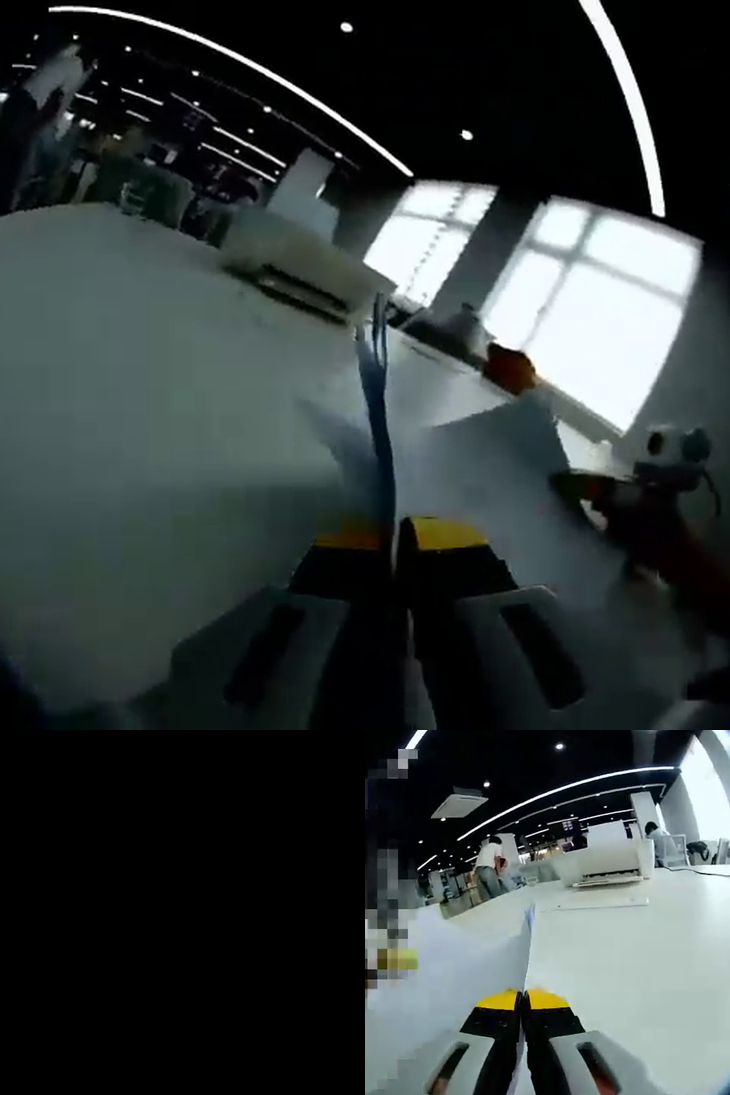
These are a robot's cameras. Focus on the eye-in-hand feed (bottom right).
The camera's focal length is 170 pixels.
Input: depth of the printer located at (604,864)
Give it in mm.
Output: about 663 mm
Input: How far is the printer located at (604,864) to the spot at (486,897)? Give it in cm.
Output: about 242.7 cm
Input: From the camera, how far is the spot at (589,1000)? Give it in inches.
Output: about 5.8 in
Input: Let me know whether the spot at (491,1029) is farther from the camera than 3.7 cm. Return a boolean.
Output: true
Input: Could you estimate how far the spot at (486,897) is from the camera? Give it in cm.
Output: about 275.0 cm
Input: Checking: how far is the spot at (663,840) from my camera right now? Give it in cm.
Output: about 198.6 cm
